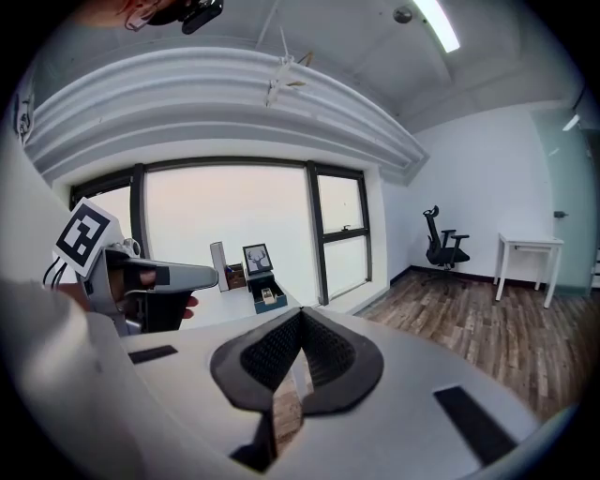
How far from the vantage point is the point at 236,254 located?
1.233 metres

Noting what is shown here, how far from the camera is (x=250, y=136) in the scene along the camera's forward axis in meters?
0.920

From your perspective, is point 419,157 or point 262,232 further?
point 419,157

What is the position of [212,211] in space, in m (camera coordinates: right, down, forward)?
(-0.797, -0.248, 1.117)

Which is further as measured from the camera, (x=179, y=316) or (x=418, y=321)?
(x=418, y=321)

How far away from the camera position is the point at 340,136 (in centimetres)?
134.8

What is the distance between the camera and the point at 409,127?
5.916 feet

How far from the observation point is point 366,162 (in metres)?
1.579

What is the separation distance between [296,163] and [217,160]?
0.803 meters

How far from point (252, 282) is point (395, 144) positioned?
225.7 centimetres

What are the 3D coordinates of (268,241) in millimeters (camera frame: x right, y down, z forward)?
(-334, 20, 1373)

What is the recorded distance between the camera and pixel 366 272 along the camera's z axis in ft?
6.852

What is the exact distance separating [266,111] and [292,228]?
111.7 cm

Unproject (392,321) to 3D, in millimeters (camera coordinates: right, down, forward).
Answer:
(948, 862, 1220)

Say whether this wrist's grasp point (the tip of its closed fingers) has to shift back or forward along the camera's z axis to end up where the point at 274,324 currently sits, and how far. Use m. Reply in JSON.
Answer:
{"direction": "back", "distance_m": 0.023}

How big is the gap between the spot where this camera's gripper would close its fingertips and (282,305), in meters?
0.482

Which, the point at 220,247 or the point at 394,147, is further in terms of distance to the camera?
the point at 394,147

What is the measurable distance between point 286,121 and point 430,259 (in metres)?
2.429

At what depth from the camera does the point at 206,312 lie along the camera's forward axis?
0.498 m

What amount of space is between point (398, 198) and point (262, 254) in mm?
2276

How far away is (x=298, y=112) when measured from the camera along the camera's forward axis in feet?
3.062

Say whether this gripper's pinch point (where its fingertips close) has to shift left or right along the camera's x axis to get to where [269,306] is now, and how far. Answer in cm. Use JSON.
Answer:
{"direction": "left", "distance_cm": 12.0}

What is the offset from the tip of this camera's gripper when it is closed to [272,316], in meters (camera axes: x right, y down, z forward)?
(-0.104, 0.232, 0.373)

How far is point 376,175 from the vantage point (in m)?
1.725

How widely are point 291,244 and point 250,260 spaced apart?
2.294 ft

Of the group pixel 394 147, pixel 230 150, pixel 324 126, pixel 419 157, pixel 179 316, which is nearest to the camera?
pixel 179 316

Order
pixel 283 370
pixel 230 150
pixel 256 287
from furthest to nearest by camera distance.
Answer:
1. pixel 230 150
2. pixel 256 287
3. pixel 283 370
